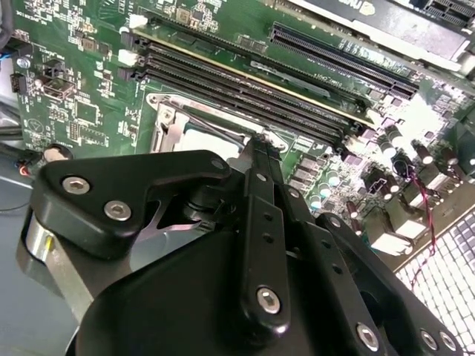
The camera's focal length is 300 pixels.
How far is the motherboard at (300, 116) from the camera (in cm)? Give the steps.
Actual span ≈ 31.0 cm
Opposite edges: (21, 116), (467, 116)
Apparent span = 467 - 21 = 446 px
Depth = focal length * actual span / apparent span = 300 * 31.0 / 446 = 20.9 cm
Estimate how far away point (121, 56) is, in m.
0.165
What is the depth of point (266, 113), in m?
0.190
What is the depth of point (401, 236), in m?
0.212
